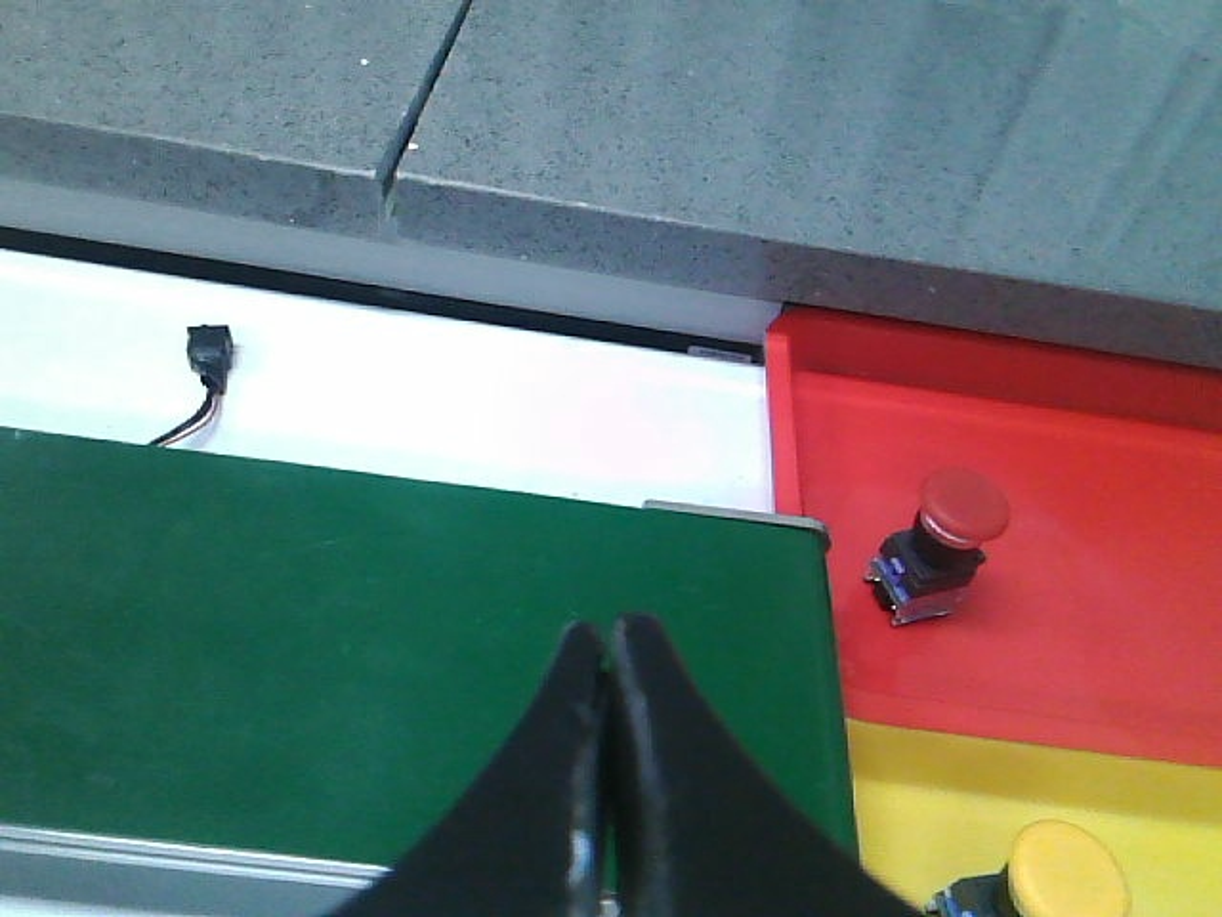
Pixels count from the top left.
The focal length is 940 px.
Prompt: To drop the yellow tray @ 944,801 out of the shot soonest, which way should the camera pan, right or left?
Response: left

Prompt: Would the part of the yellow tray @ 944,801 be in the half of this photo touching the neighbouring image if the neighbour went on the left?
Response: no

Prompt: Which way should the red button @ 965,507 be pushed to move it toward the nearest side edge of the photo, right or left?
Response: right

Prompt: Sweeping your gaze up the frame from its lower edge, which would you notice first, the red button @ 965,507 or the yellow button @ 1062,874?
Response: the yellow button

